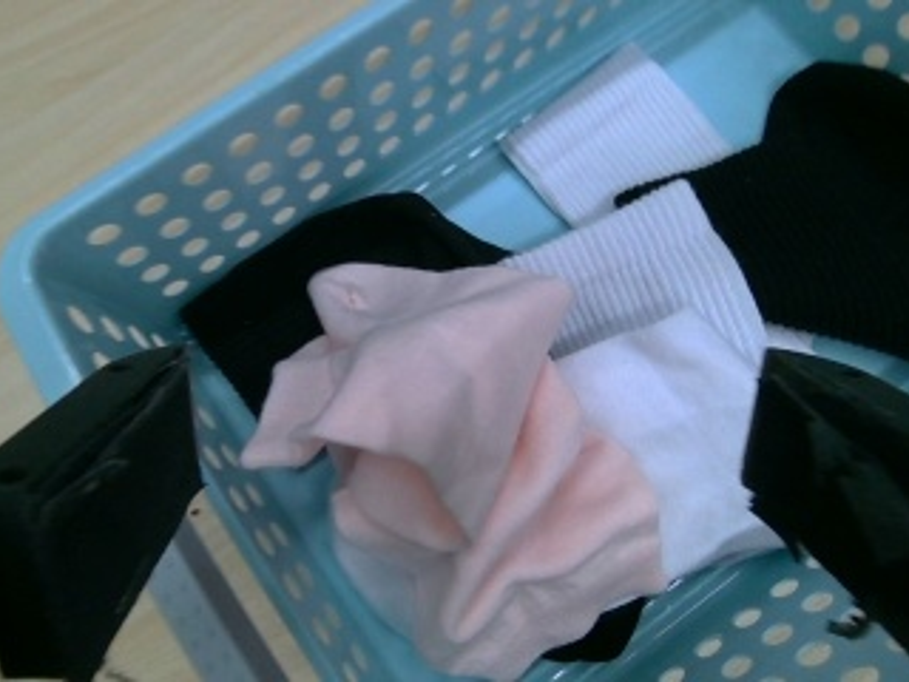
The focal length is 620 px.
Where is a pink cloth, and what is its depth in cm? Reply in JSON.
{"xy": [495, 504], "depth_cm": 16.4}
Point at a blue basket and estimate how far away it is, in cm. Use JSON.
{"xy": [379, 115], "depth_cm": 20.1}
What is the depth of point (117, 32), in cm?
25.8
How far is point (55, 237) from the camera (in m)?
0.156
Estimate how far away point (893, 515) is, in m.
0.066
